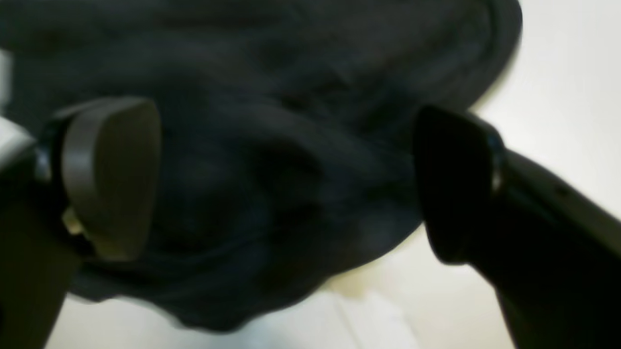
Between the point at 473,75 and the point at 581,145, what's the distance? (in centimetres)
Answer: I'd say 6.5 cm.
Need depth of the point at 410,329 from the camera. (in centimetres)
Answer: It's about 22.9 cm away.
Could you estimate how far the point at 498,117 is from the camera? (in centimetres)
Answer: The depth is 20.2 cm.
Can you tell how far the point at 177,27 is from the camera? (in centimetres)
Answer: The point at 177,27 sits about 20.7 cm away.
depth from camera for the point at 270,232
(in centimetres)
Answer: The camera is 20.3 cm from the point at 270,232.
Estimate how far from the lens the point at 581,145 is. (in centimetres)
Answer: Maybe 19.5 cm.
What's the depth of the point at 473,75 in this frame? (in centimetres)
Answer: About 18.8 cm from the camera.
